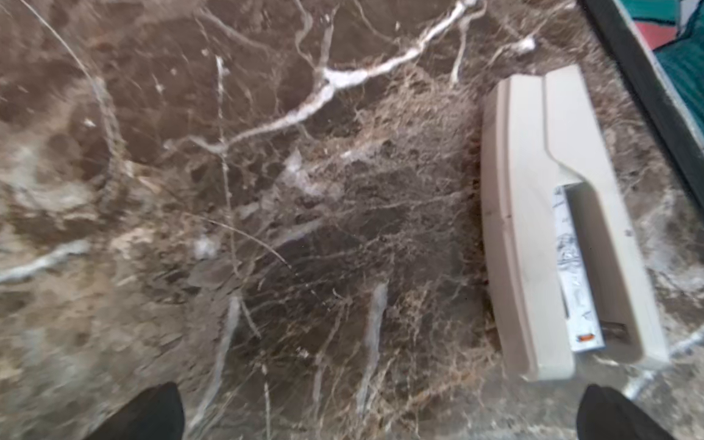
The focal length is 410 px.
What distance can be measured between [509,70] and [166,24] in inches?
5.93

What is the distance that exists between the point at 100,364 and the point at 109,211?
0.05 metres

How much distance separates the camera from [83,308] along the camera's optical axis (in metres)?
0.15

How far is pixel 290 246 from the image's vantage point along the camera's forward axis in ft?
0.53

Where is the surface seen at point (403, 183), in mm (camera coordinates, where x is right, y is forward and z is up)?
(22, 168, 14)

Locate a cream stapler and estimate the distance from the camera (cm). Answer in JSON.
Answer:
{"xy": [566, 222], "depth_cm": 14.3}

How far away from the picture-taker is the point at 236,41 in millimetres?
171

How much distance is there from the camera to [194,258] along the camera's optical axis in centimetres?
15.8

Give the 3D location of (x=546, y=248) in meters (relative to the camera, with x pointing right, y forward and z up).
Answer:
(0.067, 0.139, -0.009)

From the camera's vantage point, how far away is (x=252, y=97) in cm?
16.8

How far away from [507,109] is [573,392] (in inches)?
4.12

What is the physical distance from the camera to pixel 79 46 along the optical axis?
0.17 meters

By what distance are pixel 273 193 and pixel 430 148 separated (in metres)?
0.07

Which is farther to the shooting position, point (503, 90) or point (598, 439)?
point (503, 90)

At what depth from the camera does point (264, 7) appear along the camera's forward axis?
0.571 feet

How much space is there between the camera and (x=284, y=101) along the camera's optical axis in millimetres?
169

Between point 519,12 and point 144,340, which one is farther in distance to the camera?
point 519,12
